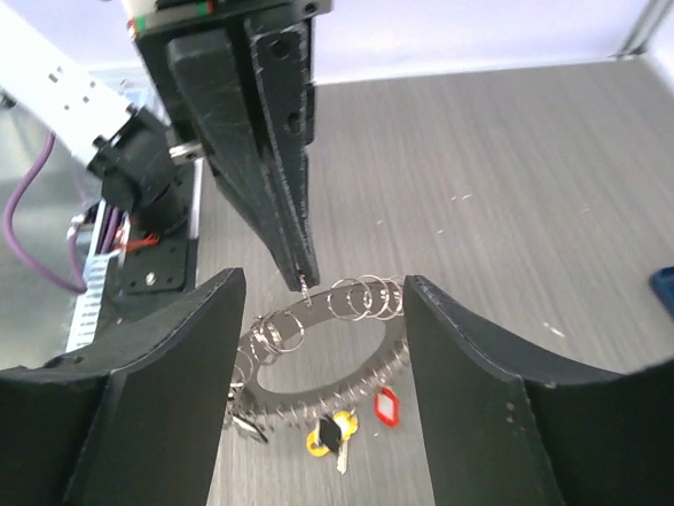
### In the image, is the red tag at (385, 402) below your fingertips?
yes

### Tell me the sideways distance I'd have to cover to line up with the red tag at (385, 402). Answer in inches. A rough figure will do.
right 2 in

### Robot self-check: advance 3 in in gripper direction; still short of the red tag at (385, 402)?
no

